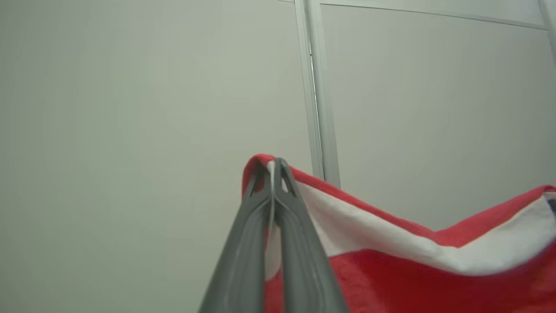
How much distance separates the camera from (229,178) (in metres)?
0.492

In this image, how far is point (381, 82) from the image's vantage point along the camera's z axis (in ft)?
2.036

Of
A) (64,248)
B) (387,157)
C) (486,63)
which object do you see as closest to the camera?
(64,248)

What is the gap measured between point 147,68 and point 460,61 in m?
0.940

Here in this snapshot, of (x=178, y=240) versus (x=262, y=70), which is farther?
(x=262, y=70)

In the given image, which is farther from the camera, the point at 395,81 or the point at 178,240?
the point at 395,81

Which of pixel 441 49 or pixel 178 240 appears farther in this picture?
pixel 441 49

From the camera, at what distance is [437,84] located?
65.7 centimetres

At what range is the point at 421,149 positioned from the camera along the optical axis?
622 mm

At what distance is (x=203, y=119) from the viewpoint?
495 mm

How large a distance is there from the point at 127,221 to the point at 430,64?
92.8 cm

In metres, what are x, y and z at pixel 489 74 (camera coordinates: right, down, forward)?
(0.725, -0.257, 0.697)

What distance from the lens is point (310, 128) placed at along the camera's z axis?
21.82 inches

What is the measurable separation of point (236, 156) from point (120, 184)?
250mm

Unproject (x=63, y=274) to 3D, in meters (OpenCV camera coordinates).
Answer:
(-0.421, 0.245, 0.386)

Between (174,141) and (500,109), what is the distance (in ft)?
3.305

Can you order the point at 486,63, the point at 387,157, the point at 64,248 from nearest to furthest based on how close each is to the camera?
the point at 64,248 < the point at 387,157 < the point at 486,63

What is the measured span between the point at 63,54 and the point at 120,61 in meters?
0.120

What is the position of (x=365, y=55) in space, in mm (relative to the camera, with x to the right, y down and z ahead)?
(256, -275, 621)

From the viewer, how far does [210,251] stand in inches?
18.09

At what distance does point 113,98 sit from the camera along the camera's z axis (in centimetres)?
45.5

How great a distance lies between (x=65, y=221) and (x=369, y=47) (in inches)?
33.82

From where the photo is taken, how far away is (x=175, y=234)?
17.65 inches
